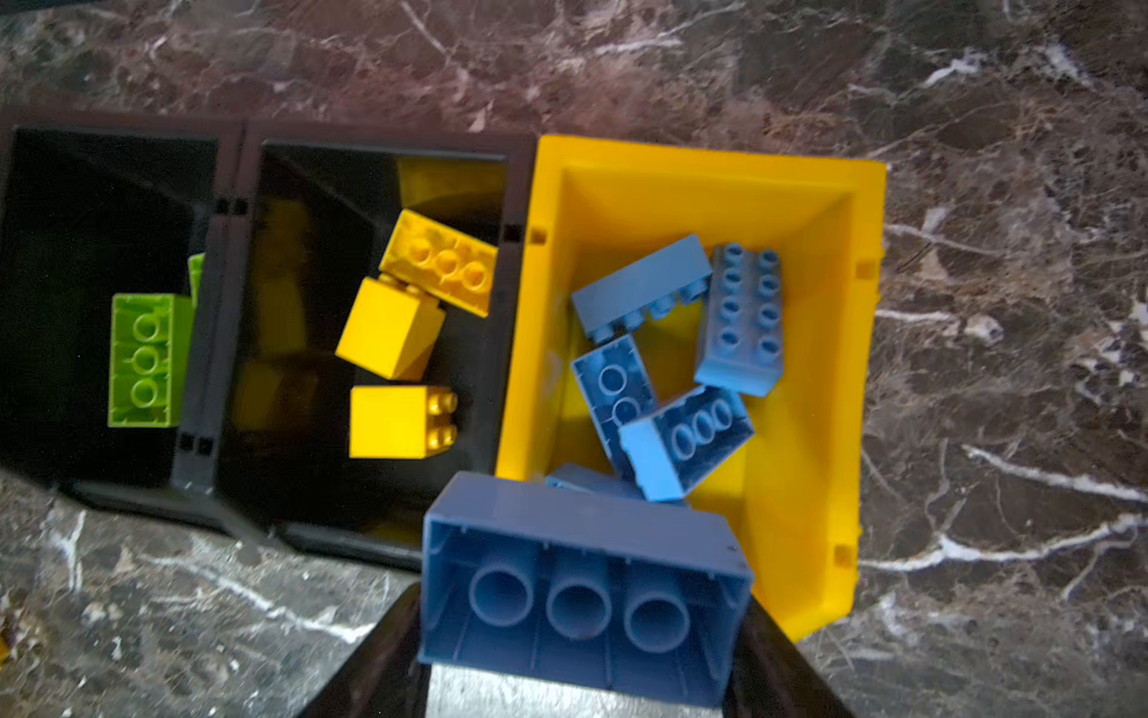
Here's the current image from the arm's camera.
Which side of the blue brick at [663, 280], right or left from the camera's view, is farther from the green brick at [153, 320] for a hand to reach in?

right

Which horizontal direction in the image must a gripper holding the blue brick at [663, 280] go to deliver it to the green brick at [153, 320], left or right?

left

